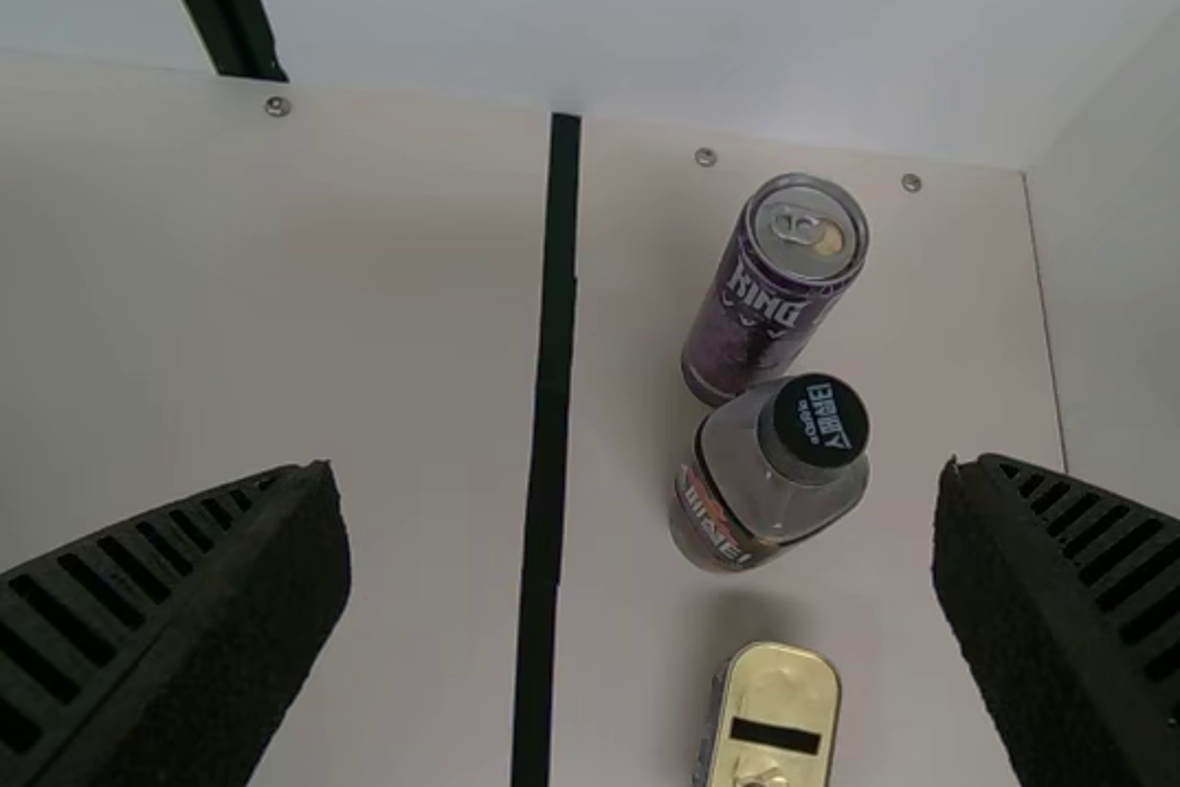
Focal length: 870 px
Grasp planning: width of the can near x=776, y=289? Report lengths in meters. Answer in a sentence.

A grasp on the can near x=776, y=289 requires a jaw opening of about 0.054 m.

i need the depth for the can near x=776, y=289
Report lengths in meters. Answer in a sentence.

The distance between the lens and the can near x=776, y=289 is 0.366 m.

